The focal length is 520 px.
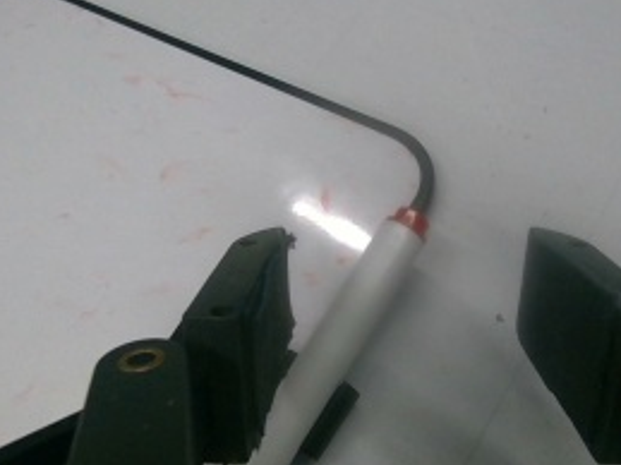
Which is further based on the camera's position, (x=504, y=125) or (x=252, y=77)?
(x=252, y=77)

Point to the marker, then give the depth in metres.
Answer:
[336,327], 0.109 metres

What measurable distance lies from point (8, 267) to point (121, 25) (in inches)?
3.88

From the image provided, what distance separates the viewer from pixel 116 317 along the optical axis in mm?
132

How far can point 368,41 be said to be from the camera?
171 millimetres

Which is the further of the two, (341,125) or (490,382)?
(341,125)

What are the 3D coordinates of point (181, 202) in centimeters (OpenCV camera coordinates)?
(-3.5, -0.8, 14.7)

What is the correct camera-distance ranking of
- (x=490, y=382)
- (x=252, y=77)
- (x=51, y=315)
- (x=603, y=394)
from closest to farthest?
(x=603, y=394) < (x=490, y=382) < (x=51, y=315) < (x=252, y=77)

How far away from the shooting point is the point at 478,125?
144mm

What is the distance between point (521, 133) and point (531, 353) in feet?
0.213

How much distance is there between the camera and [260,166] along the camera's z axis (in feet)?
0.483

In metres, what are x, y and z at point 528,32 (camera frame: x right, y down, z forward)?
(0.068, -0.063, 0.159)

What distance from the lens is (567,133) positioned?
0.137 metres

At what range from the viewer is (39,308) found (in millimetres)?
138

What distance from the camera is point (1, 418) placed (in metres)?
0.124

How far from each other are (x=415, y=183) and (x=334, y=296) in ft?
0.123

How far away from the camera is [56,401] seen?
123 millimetres
